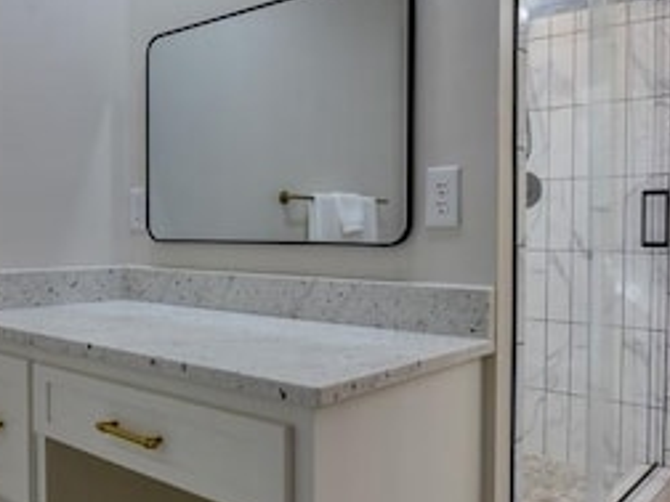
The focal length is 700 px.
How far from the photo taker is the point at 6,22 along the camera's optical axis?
5.82ft

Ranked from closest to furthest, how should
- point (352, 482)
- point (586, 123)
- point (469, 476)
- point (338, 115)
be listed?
point (352, 482), point (469, 476), point (338, 115), point (586, 123)

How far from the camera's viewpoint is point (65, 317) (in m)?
1.64

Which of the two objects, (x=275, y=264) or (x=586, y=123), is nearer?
(x=275, y=264)

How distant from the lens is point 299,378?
3.27ft

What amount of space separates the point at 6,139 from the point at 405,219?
107 cm

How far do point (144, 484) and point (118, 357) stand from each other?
565mm

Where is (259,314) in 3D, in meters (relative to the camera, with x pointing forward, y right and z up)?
(1.71, -0.19, -0.16)

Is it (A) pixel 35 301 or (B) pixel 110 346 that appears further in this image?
(A) pixel 35 301

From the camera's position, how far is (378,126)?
1.53 metres

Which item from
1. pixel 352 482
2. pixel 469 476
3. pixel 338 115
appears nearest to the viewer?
pixel 352 482

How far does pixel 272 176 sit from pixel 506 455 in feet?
2.75

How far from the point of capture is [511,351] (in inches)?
56.1

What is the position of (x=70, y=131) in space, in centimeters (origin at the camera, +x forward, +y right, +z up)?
(192, -74, 33)

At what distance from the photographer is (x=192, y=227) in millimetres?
1901

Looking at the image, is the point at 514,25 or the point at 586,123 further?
the point at 586,123

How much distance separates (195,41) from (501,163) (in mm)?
955

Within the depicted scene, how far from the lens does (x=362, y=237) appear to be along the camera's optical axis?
5.11 feet

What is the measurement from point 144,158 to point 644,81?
1.88m

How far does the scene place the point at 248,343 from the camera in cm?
131

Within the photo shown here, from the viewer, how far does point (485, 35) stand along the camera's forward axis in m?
1.36

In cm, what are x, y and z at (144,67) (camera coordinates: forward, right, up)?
(202, -56, 53)

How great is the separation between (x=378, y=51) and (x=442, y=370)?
27.6 inches
